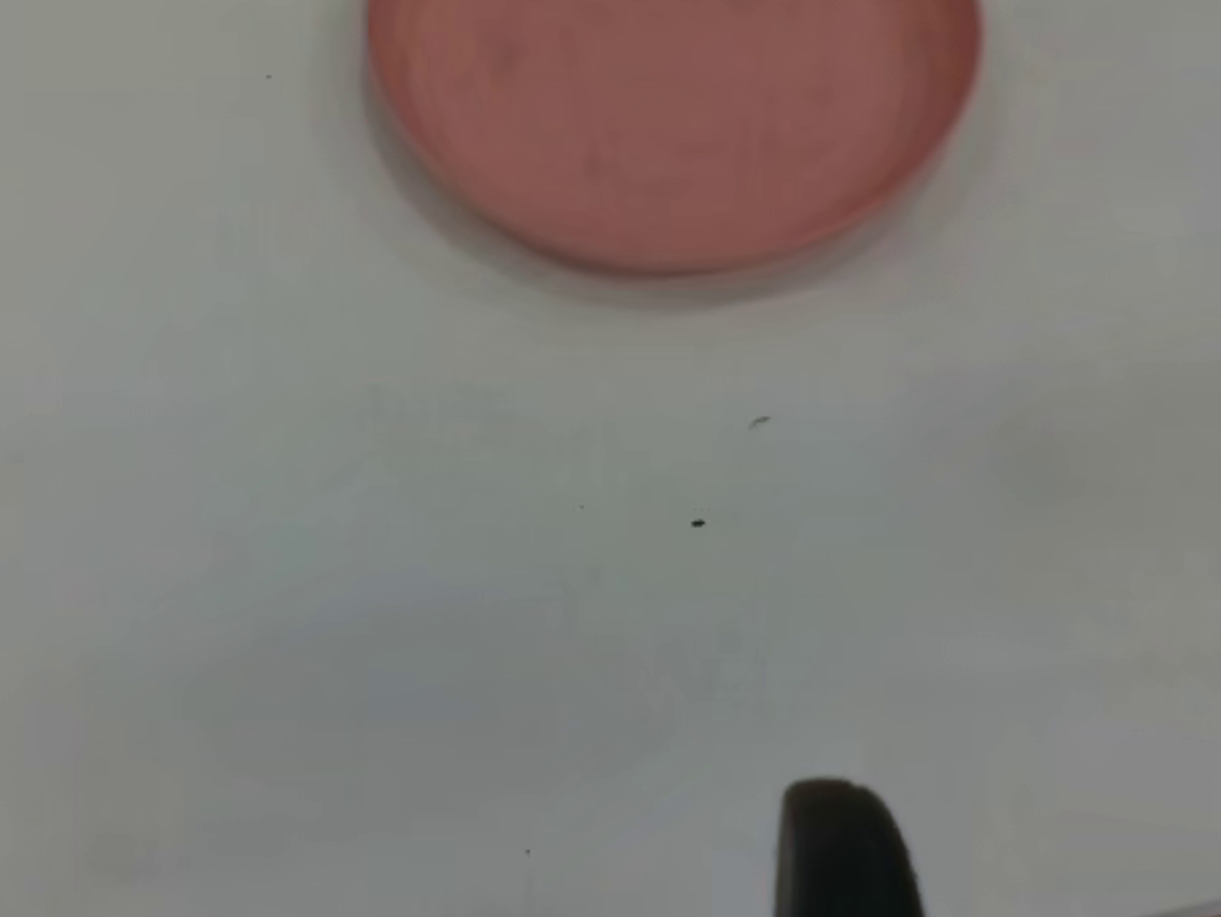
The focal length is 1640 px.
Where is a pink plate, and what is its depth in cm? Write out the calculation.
Location: (668, 63)
Edges: (372, 65), (974, 65)
Span in the image = 974 - 372 = 602 px
Actual span ≈ 19.3 cm
Distance from the camera = focal length · actual span / span in the image = 1640 · 19.3 / 602 = 52.6 cm
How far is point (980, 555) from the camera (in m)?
0.469
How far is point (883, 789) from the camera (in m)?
0.439
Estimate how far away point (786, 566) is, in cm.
46.7
